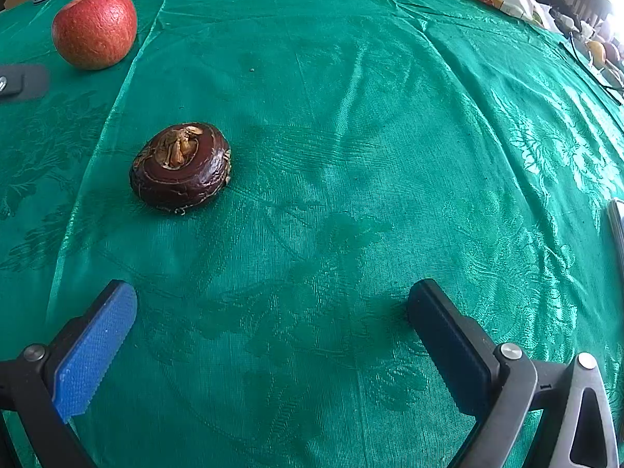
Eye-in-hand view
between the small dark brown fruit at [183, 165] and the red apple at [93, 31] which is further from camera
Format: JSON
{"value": "red apple"}
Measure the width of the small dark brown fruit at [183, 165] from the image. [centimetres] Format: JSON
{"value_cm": 4.4}
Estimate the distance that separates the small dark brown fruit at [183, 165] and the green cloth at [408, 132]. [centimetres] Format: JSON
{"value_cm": 12.0}
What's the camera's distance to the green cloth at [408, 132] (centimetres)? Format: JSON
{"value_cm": 16.4}
